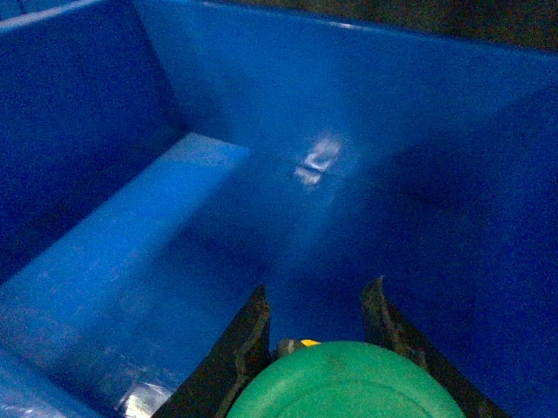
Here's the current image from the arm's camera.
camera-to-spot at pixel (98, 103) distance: 15.5 in
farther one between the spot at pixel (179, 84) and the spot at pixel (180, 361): the spot at pixel (179, 84)
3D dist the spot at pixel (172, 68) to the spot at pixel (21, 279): 11.1 in
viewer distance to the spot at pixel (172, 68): 16.9 in
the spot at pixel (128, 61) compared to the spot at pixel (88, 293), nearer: the spot at pixel (88, 293)
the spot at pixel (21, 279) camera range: 12.9 in
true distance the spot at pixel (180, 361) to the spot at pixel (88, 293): 4.5 in
